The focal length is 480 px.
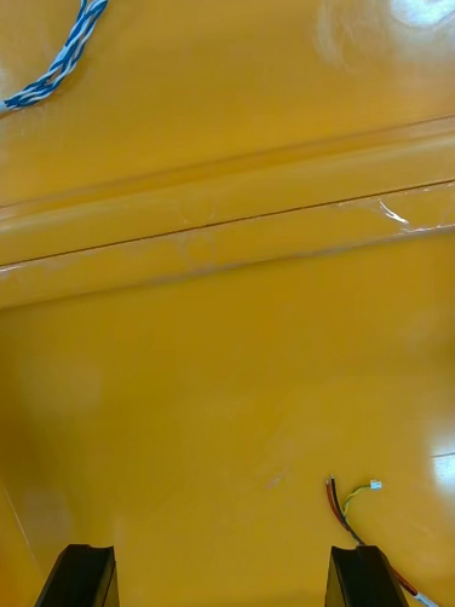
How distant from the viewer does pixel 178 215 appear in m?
0.164

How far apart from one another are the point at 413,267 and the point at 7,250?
180 millimetres

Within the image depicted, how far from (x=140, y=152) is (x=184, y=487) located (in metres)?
0.184

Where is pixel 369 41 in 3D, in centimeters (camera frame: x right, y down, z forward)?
(6.0, -11.0, 20.6)

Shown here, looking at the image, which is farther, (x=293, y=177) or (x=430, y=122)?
(x=430, y=122)

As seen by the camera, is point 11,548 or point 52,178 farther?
point 11,548

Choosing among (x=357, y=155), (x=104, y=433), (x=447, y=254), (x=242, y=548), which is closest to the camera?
(x=357, y=155)

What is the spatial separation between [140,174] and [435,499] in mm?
242

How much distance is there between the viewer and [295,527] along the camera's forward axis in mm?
280

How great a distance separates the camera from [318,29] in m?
0.205

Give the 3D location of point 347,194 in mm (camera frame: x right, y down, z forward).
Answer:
(40, -36, 161)

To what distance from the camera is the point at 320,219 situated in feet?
0.535

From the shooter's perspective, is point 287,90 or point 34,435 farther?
point 34,435

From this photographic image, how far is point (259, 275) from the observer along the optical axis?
0.235m

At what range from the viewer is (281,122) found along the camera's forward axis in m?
0.215

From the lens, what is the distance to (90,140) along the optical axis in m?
0.219

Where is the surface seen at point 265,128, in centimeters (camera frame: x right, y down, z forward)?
(1.7, -7.7, 21.6)

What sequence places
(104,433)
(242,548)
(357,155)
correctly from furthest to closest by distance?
(242,548), (104,433), (357,155)

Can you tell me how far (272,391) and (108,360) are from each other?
0.089 metres

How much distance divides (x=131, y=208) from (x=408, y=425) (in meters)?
0.190

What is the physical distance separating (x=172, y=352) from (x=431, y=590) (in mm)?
228

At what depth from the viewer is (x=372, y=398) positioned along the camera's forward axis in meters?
0.254

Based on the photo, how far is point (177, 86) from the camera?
21.2 cm
